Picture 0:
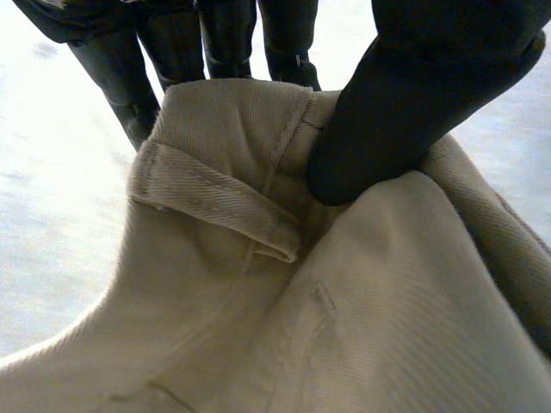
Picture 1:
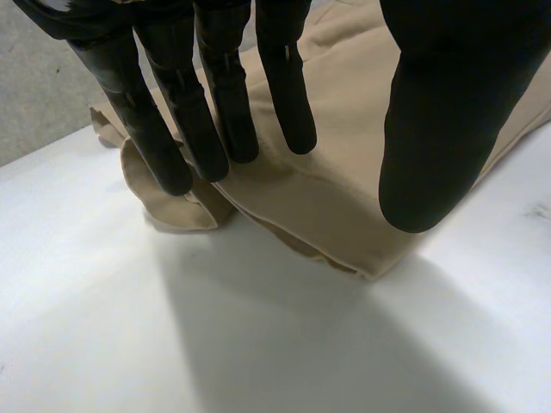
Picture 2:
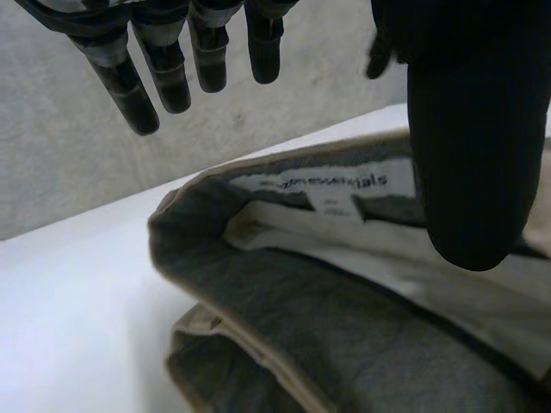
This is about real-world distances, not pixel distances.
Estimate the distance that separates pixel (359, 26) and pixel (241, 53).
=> Approximately 12.2 inches
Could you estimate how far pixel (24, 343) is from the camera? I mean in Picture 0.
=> Approximately 19.7 inches
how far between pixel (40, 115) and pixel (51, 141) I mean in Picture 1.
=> Approximately 1.8 inches
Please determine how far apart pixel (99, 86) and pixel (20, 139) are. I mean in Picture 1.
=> Approximately 6.5 inches
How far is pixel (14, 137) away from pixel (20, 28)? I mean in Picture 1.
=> Approximately 6.9 inches
